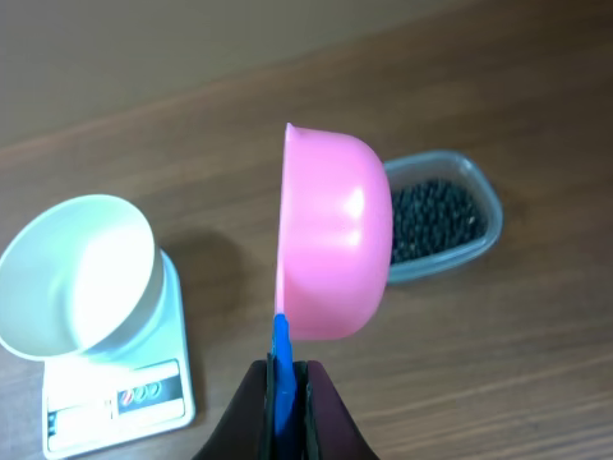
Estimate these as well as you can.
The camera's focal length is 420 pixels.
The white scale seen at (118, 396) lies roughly 38 cm from the fingertips.
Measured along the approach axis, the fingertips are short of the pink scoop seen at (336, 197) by 3 cm.
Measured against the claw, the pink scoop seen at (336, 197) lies right.
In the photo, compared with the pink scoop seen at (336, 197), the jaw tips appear lower.
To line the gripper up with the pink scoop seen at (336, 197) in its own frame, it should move 1 cm to the right and 3 cm up.
